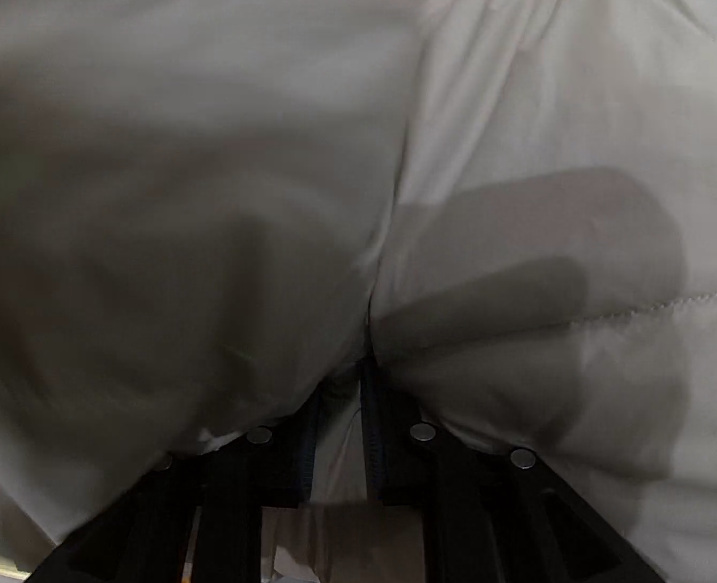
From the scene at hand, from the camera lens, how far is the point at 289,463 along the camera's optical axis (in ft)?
0.23

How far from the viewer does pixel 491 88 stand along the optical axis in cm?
9.9

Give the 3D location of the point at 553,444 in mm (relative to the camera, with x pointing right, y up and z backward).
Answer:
(56, -43, -73)

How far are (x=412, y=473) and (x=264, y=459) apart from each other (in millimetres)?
35

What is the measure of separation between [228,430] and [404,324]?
0.195 ft

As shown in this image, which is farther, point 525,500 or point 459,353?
point 459,353

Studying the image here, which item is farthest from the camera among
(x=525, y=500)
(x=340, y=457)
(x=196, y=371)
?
(x=340, y=457)

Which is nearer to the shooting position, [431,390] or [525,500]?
[525,500]

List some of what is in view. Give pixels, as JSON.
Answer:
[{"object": "jacket", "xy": [556, 154]}]

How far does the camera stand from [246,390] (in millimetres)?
81

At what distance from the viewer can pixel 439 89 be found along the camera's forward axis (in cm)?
10.1

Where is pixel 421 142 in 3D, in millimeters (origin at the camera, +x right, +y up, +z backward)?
(22, 50, -101)

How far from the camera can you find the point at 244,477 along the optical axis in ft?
0.20

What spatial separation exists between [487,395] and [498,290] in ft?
0.10

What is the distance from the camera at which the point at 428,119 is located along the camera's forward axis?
10.1 cm

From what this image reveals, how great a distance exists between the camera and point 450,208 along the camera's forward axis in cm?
9.7

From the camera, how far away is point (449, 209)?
9.7 centimetres

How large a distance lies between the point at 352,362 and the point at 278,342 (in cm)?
3.0
